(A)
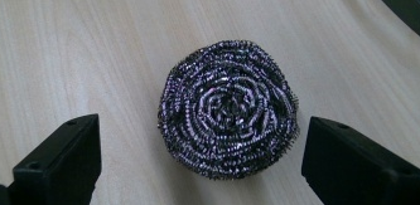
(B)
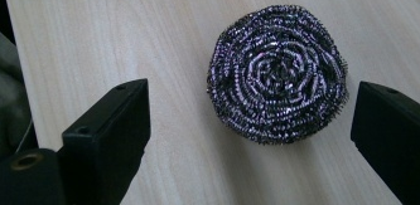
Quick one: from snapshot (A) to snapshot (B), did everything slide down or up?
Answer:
up
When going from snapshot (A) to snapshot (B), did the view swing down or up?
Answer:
down
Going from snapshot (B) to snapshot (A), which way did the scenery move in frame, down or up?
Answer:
down
